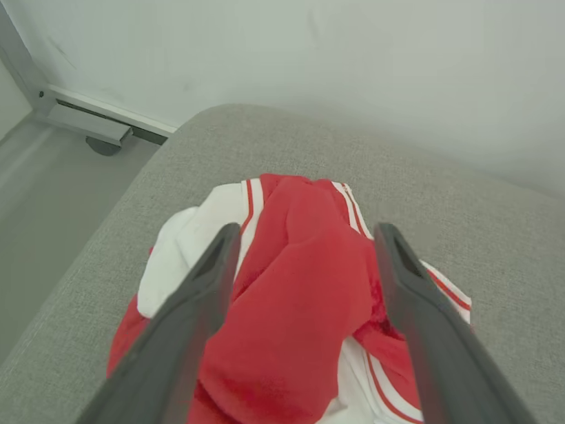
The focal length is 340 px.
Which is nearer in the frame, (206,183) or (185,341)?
(185,341)

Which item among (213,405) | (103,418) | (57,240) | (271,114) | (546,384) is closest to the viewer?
(103,418)

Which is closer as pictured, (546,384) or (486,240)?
(546,384)

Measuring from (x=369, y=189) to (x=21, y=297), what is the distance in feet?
1.887

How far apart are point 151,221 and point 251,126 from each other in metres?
0.117

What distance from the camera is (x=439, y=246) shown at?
0.236 m

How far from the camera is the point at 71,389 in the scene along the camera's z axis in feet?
0.662

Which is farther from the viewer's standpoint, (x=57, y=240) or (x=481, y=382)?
(x=57, y=240)

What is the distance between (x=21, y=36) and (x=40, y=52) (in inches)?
1.62

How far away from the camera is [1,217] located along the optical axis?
1.981ft

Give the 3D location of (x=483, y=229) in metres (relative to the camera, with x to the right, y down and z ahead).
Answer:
(0.151, 0.013, 0.245)

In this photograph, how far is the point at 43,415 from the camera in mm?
197

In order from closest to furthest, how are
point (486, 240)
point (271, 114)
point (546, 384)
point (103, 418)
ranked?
point (103, 418) → point (546, 384) → point (486, 240) → point (271, 114)

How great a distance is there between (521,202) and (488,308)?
0.347 ft

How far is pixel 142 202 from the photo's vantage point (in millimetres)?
275

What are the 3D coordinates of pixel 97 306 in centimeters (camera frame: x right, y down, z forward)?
(-12.0, 6.1, 22.6)

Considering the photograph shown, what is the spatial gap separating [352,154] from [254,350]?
0.181m

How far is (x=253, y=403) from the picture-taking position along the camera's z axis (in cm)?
14.9

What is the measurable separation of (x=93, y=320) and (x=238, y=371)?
0.121 meters

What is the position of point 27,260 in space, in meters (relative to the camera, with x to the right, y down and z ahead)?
(-0.419, 0.079, 0.571)

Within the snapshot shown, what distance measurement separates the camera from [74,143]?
672 mm

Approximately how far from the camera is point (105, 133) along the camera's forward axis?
25.55 inches

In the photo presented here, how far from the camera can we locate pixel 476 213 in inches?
9.93
